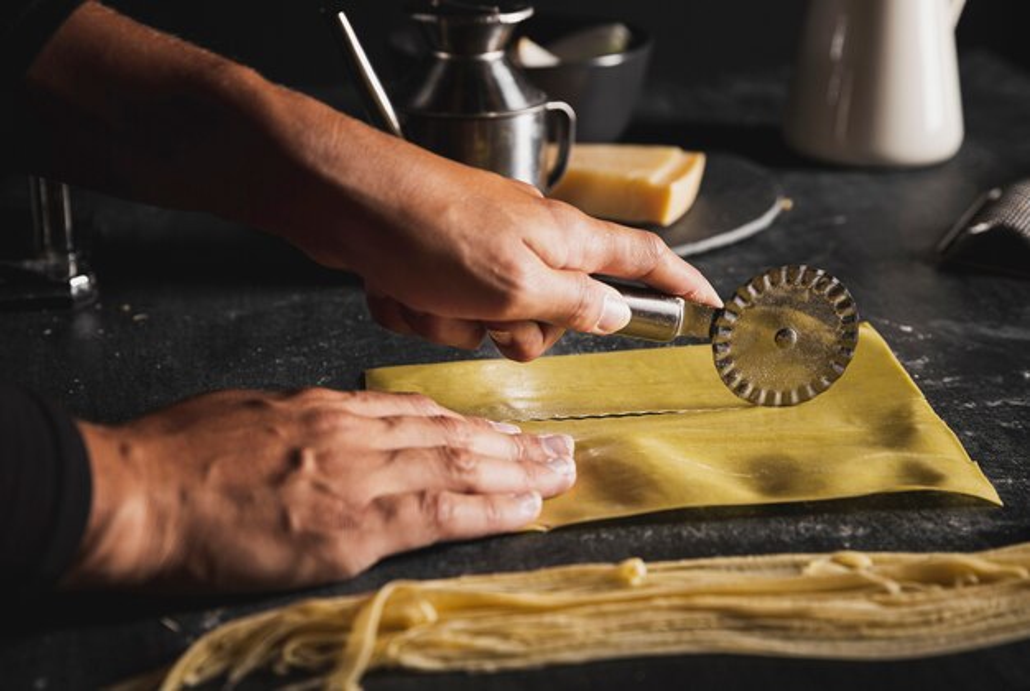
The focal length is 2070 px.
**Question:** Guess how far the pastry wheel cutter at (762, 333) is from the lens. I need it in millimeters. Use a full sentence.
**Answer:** Relative to the camera, the pastry wheel cutter at (762, 333) sits at a depth of 826 millimeters.

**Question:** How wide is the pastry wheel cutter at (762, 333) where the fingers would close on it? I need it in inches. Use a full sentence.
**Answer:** For the pastry wheel cutter at (762, 333), the width is 2.1 inches.

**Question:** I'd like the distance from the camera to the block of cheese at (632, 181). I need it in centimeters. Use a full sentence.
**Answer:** The range from the camera to the block of cheese at (632, 181) is 104.3 centimeters.

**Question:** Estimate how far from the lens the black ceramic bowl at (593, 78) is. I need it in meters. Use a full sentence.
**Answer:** The camera sees the black ceramic bowl at (593, 78) at a depth of 1.132 meters.

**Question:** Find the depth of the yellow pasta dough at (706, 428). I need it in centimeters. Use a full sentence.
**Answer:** The camera sees the yellow pasta dough at (706, 428) at a depth of 83.0 centimeters.

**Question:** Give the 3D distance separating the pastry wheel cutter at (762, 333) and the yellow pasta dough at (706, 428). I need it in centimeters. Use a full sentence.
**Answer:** Measured point to point, the pastry wheel cutter at (762, 333) and the yellow pasta dough at (706, 428) are 4.4 centimeters apart.

